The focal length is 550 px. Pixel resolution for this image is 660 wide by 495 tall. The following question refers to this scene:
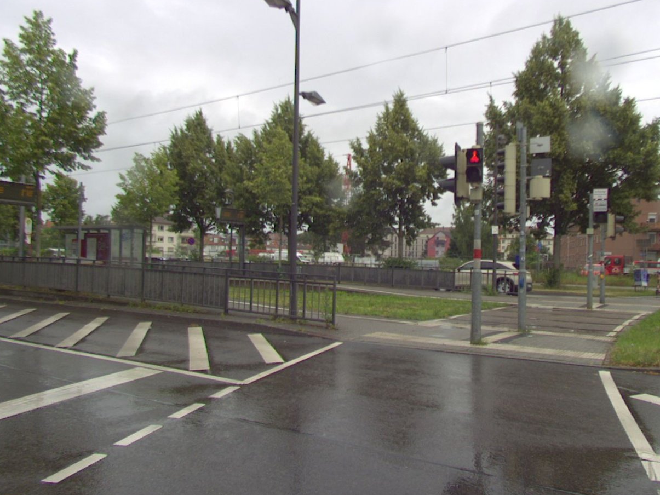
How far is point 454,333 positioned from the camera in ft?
33.0

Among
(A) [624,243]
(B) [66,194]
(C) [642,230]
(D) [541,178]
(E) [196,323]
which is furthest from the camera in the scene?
(A) [624,243]

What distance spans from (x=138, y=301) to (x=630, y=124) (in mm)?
26009

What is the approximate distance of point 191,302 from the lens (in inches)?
486

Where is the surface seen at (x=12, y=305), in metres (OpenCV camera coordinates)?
(-8.75, 1.55, 15.53)

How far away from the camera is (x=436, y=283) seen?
22.3 m

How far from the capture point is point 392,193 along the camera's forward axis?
35963 millimetres

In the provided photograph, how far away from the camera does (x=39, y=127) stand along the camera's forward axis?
17142 millimetres

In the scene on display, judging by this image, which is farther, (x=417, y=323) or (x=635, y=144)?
(x=635, y=144)

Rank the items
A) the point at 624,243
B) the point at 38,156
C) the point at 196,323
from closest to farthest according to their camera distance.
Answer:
the point at 196,323
the point at 38,156
the point at 624,243

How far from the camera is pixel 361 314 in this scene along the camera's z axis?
13.6 meters

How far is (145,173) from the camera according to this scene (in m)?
31.9

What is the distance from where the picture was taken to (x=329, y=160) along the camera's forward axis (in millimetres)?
43959

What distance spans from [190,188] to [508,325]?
3994 cm

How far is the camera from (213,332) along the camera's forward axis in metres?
10.5

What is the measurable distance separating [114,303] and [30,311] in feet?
7.25

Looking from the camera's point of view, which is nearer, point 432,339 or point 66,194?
point 432,339

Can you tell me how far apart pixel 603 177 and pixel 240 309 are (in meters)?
24.0

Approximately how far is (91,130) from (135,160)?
15.9 metres

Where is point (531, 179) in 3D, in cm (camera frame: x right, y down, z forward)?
(399, -131, 1064)

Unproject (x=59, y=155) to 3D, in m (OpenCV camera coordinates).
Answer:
(-8.03, -2.65, 16.70)

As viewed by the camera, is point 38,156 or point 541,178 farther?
point 38,156

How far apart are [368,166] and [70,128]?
20652 millimetres
